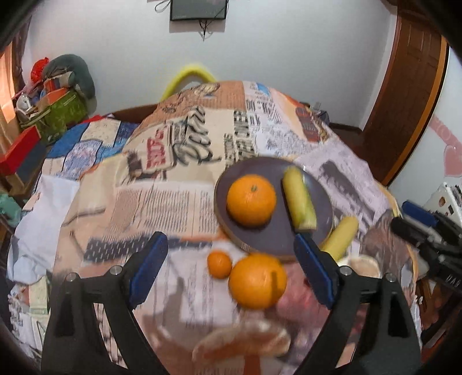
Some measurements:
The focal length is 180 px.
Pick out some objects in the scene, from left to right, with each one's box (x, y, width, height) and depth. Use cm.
yellow curved tube: [161, 64, 55, 37]; 114.3 cm
small orange fruit: [207, 250, 25, 29]; 17.7 cm
dark gray plate: [214, 157, 119, 104]; 23.3 cm
orange fruit: [227, 175, 49, 53]; 21.4 cm
orange fruit: [228, 253, 59, 57]; 15.4 cm

